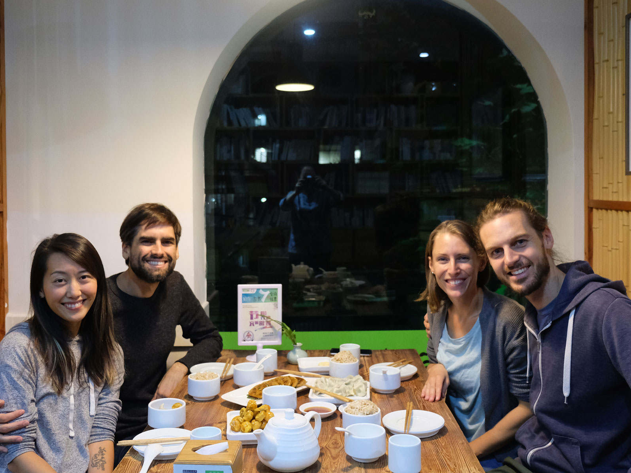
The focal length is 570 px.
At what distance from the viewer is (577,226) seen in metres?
3.35

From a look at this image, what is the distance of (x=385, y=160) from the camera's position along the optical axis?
3.63 metres

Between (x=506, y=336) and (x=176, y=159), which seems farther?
(x=176, y=159)

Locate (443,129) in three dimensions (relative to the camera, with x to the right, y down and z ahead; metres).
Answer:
(0.82, -0.69, 3.65)

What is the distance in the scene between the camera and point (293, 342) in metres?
2.65

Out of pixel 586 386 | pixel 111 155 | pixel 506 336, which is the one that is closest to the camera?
pixel 586 386

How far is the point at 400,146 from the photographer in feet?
11.9

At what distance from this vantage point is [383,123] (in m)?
3.62

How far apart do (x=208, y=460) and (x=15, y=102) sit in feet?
8.72

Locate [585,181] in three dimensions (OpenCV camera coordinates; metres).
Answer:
(1.56, -0.32, 3.32)

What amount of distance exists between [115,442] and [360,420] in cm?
112

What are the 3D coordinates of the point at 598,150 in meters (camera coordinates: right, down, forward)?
(1.57, -0.48, 3.19)

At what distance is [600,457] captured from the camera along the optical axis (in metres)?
1.75

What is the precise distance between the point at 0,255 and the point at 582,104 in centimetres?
341

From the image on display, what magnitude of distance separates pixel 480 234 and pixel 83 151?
229 cm

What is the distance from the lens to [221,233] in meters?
3.59

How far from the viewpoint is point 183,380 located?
232 centimetres

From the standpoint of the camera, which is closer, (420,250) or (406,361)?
(406,361)

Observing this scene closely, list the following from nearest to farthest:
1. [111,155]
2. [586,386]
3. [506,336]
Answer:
[586,386] < [506,336] < [111,155]

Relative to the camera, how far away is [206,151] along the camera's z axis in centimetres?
355

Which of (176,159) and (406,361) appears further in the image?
(176,159)

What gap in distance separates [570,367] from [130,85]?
2.66m

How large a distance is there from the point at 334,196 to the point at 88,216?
1484mm
